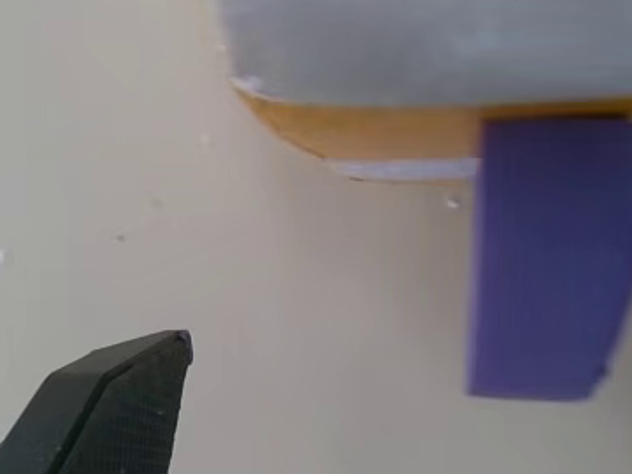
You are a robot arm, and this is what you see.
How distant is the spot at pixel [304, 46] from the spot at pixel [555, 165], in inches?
1.3
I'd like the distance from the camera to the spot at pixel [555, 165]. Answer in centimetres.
8.3
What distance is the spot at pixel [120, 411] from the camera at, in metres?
0.078
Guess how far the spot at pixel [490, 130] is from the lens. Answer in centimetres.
8.2
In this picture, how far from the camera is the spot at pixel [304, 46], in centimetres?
7.0
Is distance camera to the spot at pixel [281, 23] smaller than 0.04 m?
No.
